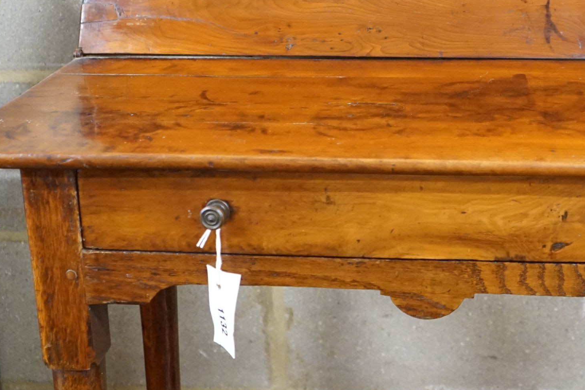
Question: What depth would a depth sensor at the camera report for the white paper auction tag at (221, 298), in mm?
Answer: That's 1065 millimeters.

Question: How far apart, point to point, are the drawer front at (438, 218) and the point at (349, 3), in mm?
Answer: They're about 326 millimeters apart.

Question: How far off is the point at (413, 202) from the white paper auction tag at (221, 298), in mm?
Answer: Roughly 186 millimeters.

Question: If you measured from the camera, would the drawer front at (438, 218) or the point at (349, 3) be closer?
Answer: The drawer front at (438, 218) is closest.

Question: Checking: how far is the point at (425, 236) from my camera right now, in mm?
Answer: It's roughly 1052 millimeters from the lens.

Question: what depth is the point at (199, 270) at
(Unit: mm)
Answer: Roughly 1073 millimeters.

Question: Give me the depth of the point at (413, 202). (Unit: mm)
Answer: The camera is 1043 millimeters from the point at (413, 202).

